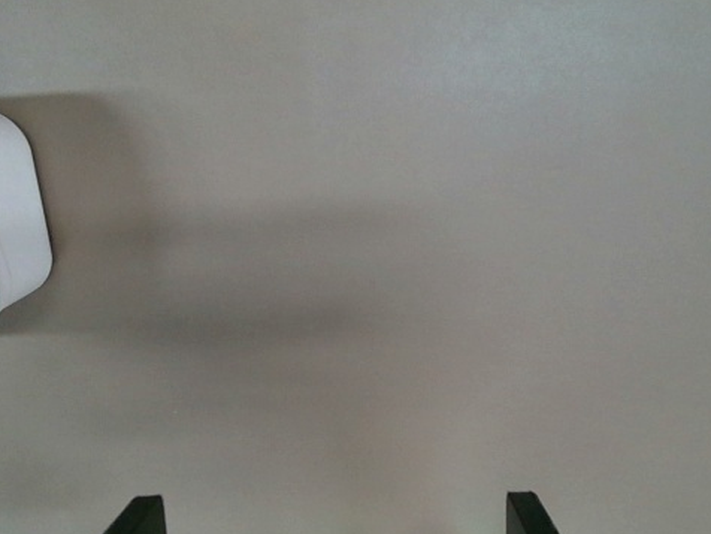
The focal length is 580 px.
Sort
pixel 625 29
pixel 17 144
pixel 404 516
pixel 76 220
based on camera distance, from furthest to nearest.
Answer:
1. pixel 404 516
2. pixel 76 220
3. pixel 17 144
4. pixel 625 29

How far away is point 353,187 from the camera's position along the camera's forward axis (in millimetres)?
603

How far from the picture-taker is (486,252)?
1.984 feet

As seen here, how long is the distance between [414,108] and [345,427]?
364 mm

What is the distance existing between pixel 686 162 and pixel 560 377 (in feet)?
0.843

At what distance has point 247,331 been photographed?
65.4cm

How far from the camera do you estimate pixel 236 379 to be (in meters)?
0.670

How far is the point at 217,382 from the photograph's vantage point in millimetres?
673

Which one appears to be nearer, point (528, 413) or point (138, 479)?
point (528, 413)

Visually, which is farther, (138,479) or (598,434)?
(138,479)

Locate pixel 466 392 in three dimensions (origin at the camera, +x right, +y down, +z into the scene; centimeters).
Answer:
(12.6, 14.3, 64.6)

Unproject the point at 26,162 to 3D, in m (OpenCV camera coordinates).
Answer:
(-0.336, -0.106, 0.603)

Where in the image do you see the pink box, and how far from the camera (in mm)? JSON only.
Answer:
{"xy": [12, 217], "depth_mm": 564}

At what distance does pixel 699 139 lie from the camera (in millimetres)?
557

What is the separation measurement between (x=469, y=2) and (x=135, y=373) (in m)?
0.539

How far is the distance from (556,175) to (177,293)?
1.396 feet

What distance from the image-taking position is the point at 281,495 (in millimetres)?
704

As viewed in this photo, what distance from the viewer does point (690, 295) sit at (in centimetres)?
59.4
